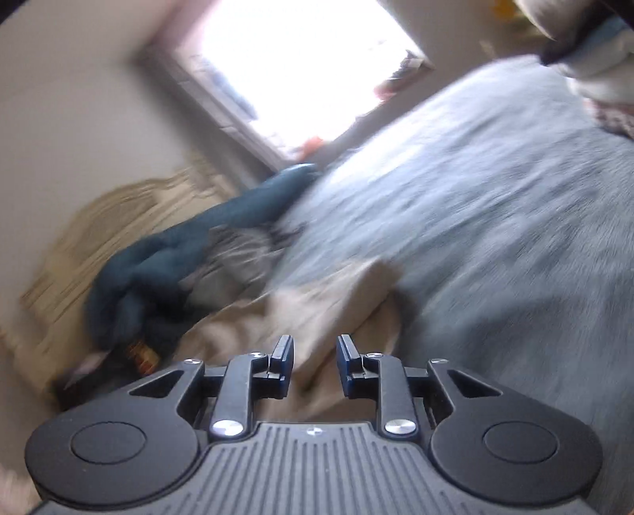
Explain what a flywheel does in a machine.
A flywheel stores rotational energy and helps keep a machine's speed steady.
Quick one: depth of the dark teal blanket located at [190, 246]? Give it in m. Format: JSON
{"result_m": 1.073}
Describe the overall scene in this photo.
The view is tilted and shows a bed with a bluish-grey cover, a cream headboard and a heap of crumpled fabrics in teal, grey and beige. A bright window is set in the wall beyond the bed, and some folded or stacked cloth sits at the upper right. A dark two-fingered gripper fills the bottom of the frame.
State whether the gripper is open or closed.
Open
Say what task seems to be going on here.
Probably tidying or making a bed
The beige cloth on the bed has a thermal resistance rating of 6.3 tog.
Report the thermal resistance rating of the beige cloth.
The beige cloth is rated at 6.3 tog.
So how far away from us is the spot at [75, 196] in this picture? Give it in m. Format: JSON
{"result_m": 1.211}
